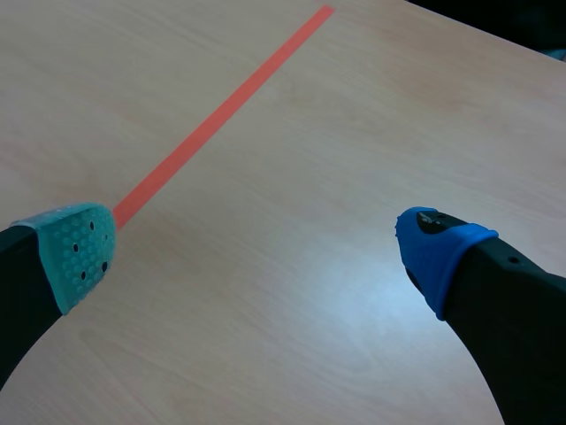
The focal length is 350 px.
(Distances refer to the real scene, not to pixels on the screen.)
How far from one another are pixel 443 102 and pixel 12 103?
501 millimetres

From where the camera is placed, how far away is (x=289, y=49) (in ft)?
1.500

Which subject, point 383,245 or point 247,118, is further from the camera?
point 247,118

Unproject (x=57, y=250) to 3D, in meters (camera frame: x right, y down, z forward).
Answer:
(-0.067, 0.011, 0.099)

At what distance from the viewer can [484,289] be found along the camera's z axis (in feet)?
0.254

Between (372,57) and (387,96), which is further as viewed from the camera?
(372,57)

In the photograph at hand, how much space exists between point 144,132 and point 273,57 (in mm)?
194

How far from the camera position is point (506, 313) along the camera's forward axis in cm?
7.2

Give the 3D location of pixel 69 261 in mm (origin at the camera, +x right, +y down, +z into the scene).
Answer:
(-67, 15, 104)

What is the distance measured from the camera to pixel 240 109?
1.300 feet

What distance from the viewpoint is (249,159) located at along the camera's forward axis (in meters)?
0.363

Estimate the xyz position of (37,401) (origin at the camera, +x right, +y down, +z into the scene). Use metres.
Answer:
(-0.177, 0.134, 0.240)

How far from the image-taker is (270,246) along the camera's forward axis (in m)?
0.318

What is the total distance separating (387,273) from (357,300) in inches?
1.59

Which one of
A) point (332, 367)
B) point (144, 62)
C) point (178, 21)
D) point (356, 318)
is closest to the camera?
point (332, 367)

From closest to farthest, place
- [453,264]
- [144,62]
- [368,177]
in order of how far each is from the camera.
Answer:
[453,264] → [368,177] → [144,62]

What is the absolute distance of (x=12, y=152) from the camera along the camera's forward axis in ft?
1.107

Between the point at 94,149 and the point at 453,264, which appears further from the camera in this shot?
the point at 94,149

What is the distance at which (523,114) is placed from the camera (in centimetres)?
44.4

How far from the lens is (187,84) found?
40.7 cm

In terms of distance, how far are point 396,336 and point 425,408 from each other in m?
0.056

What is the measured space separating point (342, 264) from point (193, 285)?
5.25 inches

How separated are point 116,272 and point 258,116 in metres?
0.220
